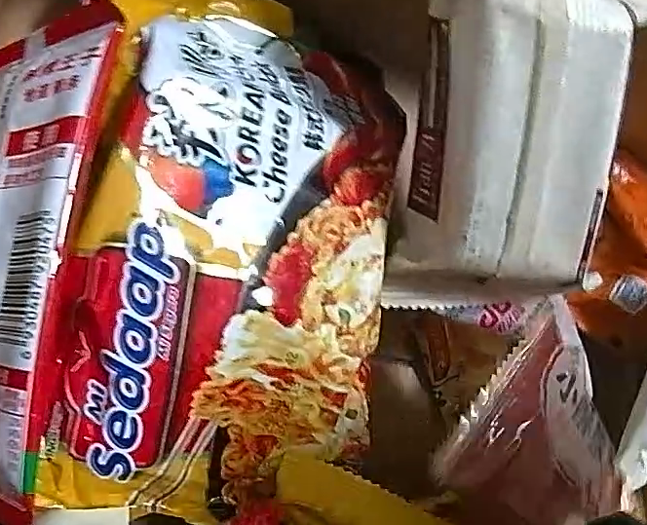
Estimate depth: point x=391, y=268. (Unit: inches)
7.1 inches
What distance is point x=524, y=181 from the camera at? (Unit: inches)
6.2 inches
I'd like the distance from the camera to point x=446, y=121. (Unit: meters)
0.164 meters
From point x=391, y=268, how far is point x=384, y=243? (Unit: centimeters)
1.0 centimeters
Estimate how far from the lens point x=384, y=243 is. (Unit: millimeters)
187 millimeters
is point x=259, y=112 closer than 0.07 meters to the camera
no
